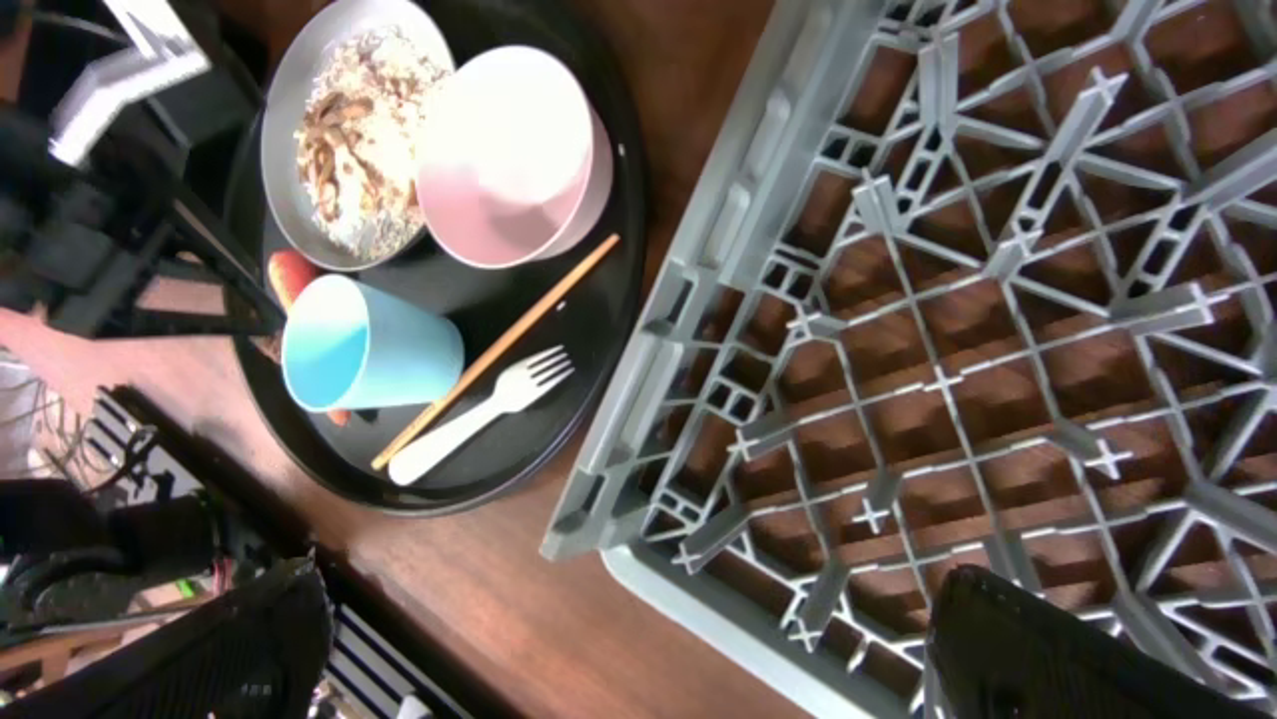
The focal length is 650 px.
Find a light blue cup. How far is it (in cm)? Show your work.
Location: (374, 356)
Endpoints: (284, 342), (461, 342)
Size in the image = 461 - 284 = 177 px
Actual size: about 10.1 cm
Distance = focal length * actual size / size in the image = 650 * 10.1 / 177 = 37.1 cm
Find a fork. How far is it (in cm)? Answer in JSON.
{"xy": [533, 376], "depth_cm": 39.6}
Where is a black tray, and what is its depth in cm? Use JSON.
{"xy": [481, 298], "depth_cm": 42.4}
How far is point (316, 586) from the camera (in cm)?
9.2
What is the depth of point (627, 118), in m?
0.374
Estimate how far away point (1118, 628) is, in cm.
27.0
